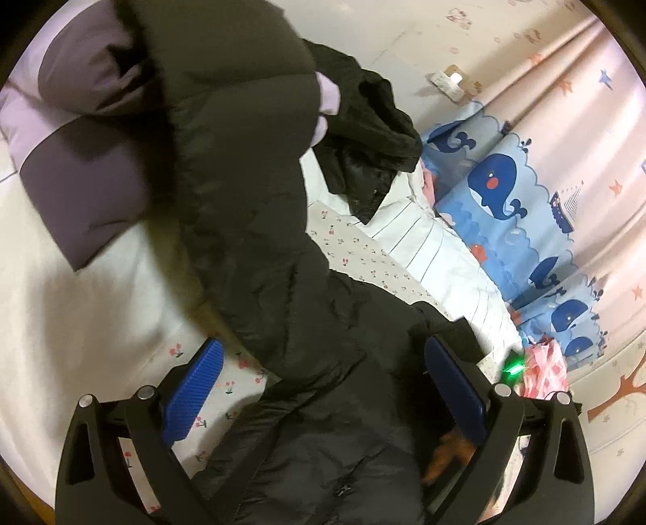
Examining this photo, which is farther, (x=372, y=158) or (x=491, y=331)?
(x=491, y=331)

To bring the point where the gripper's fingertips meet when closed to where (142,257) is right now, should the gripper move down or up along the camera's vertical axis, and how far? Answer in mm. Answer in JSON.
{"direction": "up", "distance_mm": 45}

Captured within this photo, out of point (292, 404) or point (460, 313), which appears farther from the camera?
point (460, 313)

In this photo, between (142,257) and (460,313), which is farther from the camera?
(460,313)

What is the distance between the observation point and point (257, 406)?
19.8 centimetres

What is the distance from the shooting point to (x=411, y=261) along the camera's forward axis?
0.620 m

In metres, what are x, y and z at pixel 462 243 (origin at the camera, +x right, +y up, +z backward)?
(0.550, 0.108, -0.886)

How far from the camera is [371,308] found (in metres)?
0.315

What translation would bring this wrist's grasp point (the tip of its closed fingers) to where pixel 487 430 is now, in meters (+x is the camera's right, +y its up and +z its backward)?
(0.049, -0.013, 0.080)

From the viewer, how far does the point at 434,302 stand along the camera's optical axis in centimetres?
59.1

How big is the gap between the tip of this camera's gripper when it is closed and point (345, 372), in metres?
0.138

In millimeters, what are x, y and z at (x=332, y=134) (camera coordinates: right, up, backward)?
(16, 289, -473)

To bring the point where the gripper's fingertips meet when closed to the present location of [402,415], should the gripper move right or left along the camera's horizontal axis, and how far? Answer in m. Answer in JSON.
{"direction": "right", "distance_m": 0.095}

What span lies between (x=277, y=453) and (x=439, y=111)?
3.966ft

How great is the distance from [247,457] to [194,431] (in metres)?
0.052

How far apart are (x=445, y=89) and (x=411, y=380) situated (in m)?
1.109

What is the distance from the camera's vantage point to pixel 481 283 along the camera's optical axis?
816 mm

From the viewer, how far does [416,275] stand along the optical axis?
607mm

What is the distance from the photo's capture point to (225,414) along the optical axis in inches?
7.52

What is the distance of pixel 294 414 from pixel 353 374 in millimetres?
77

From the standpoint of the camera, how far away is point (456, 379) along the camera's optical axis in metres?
0.078

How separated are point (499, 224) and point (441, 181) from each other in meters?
0.305

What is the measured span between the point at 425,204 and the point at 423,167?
0.154 metres

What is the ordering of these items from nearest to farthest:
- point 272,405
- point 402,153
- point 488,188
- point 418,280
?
point 272,405, point 402,153, point 418,280, point 488,188

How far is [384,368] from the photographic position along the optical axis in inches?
11.54

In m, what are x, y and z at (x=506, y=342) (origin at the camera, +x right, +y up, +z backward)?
(0.684, -0.270, -0.726)

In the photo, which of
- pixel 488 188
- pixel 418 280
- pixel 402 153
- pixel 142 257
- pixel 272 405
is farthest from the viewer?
pixel 488 188
